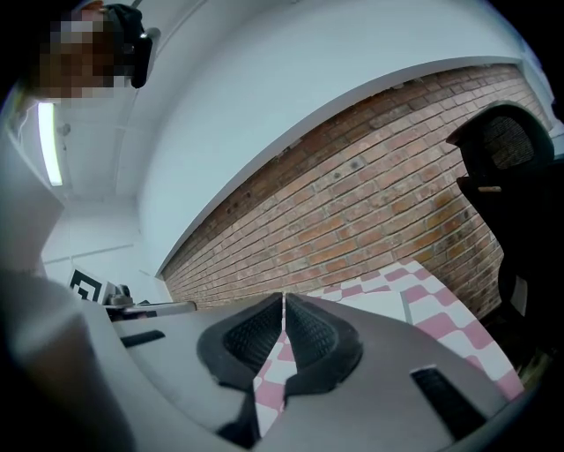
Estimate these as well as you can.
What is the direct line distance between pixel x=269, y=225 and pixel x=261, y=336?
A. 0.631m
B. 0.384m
A
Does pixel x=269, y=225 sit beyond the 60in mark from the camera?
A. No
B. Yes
A
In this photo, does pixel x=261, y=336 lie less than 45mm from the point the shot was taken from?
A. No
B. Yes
A
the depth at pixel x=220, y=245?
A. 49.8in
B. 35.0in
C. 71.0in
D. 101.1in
B
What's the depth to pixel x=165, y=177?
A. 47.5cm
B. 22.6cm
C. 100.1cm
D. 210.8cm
C
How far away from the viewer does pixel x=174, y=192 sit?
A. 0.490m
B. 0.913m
B
